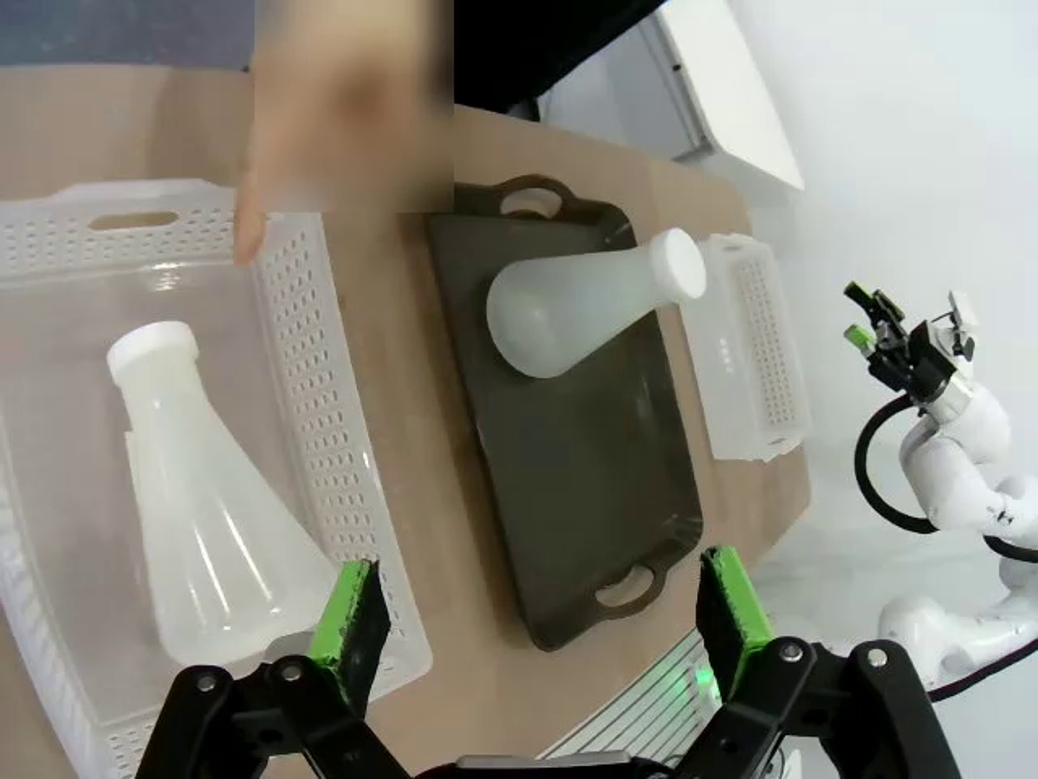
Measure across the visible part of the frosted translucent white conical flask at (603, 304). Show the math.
Actual size ~ 16.9 cm
Endpoints: (490, 328), (705, 283)
Size in the image = sqrt((705 - 490)**2 + (328 - 283)**2) = 220 px
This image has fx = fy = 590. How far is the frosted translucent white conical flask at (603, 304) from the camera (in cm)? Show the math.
Distance = focal length * actual size / size in the image = 590 * 16.9 / 220 = 45.3 cm
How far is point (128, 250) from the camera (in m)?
0.28
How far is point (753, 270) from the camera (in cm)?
80.6
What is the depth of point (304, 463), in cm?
35.3
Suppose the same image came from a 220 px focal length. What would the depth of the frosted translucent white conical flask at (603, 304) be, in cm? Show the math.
Distance = focal length * actual size / size in the image = 220 * 16.9 / 220 = 16.9 cm
